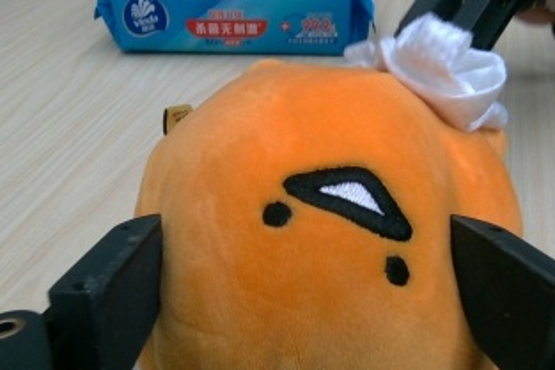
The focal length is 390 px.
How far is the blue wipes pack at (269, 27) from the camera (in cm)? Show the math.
True size ~ 20.0 cm
Edge pixels: (109, 27), (367, 27)
Size in pixels = 367 - 109 = 258 px
Depth = focal length * true size / size in pixels = 390 * 20.0 / 258 = 30.2 cm
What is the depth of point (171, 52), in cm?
31.5
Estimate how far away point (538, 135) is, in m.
0.236
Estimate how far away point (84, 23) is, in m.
0.357
